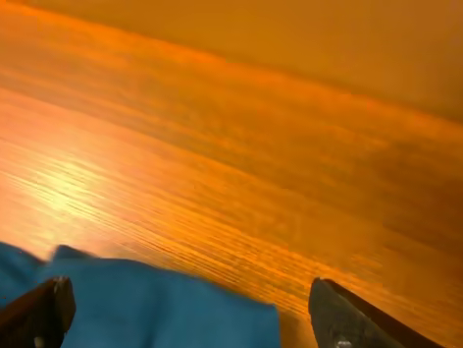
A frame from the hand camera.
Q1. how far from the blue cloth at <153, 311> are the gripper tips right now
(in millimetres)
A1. Around 137 millimetres

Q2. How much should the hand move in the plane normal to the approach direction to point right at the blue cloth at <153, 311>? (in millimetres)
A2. 26 millimetres left / 103 millimetres down

